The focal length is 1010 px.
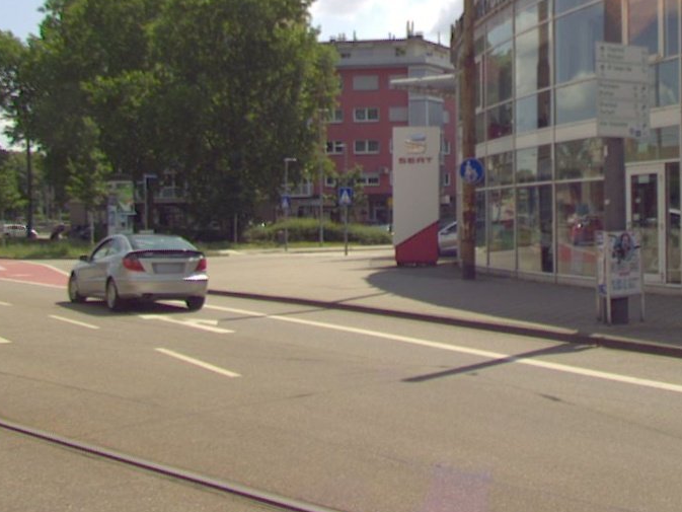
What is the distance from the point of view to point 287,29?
233ft

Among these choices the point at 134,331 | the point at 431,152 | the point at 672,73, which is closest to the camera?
the point at 134,331

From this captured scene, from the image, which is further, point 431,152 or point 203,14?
point 203,14

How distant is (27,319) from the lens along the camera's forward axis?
689 inches

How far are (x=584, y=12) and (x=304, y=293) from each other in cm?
862

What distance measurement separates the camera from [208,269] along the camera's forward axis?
18.4m

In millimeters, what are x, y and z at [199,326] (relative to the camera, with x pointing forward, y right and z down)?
(15776, -2139, 1045)

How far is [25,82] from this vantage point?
74.3m

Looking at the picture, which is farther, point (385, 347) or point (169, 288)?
point (169, 288)

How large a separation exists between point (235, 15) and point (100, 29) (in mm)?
12998

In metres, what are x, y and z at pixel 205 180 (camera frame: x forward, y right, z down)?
(69.31, -9.06, -4.97)

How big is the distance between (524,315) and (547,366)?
5111 millimetres

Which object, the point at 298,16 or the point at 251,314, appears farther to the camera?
the point at 298,16

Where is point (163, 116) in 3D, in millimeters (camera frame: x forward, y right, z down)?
(61637, -10513, -8218)

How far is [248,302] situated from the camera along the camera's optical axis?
22017 millimetres

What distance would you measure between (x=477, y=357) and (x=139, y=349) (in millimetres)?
4119

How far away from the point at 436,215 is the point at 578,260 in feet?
40.9

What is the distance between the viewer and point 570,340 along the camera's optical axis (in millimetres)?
12905

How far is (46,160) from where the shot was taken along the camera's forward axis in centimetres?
7270

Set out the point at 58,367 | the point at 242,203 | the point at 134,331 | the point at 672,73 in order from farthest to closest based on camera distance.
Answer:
the point at 242,203
the point at 672,73
the point at 134,331
the point at 58,367

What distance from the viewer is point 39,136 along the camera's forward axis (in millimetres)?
70671

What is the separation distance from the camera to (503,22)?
2394 cm

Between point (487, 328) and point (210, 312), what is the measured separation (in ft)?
20.2
